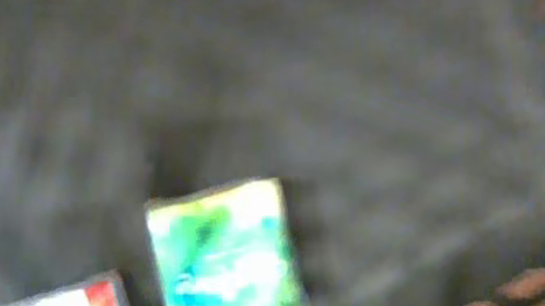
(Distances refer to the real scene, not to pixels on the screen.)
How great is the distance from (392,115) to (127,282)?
13.7cm

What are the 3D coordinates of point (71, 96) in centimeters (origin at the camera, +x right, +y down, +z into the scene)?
(-8.2, -2.3, 21.5)

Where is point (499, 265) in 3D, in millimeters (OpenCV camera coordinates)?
(104, 52, 246)

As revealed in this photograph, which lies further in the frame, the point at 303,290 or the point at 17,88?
the point at 303,290

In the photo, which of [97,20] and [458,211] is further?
[458,211]

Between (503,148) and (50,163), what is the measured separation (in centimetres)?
20.3

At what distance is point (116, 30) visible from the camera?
21.8 cm

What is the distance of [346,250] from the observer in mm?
239

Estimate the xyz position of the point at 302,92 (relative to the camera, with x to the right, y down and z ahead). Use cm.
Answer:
(1.3, -2.6, 23.6)

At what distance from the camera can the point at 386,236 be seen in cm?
24.3

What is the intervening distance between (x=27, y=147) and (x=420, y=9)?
180mm

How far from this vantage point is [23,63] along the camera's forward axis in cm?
21.1

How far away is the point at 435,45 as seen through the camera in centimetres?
24.8

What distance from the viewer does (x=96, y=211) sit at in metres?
0.217

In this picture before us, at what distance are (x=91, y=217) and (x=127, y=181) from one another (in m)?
0.021

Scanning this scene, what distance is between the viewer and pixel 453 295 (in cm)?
24.1

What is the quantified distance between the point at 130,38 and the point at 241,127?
0.058m

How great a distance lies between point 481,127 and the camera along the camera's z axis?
0.253 m

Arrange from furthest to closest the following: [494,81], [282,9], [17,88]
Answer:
[494,81]
[282,9]
[17,88]

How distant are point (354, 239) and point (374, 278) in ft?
0.067

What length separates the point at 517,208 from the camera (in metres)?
0.256

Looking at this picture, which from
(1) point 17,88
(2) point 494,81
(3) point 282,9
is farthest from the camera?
(2) point 494,81
